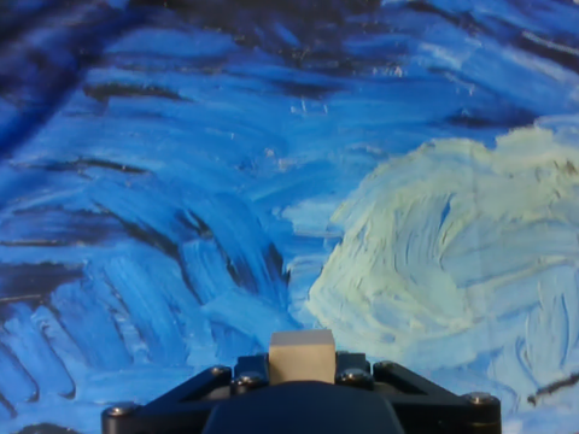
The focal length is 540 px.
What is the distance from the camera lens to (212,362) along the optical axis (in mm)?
360

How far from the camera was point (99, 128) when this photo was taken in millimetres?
347

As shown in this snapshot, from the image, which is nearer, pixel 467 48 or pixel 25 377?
pixel 467 48

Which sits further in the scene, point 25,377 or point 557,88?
point 25,377

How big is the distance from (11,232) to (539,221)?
1.110 feet

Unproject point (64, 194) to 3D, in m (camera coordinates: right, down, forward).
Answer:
(-0.142, -0.014, 0.352)

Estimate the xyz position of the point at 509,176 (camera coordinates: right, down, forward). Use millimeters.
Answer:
(142, -26, 345)

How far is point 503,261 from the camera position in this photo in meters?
0.350

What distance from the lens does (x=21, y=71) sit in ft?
1.133

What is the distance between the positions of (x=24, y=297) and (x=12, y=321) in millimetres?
18

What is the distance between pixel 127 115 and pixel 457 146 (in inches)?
8.27

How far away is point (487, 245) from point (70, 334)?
276 mm

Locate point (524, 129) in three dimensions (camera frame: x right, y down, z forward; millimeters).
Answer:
(150, -56, 343)

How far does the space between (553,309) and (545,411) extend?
0.069 meters

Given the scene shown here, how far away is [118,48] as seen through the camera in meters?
0.342

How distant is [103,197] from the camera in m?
0.352

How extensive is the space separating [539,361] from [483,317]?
4.8 centimetres

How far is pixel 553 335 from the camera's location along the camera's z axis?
13.94 inches

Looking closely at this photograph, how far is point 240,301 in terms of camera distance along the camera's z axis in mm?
357

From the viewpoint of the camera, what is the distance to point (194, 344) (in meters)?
0.359
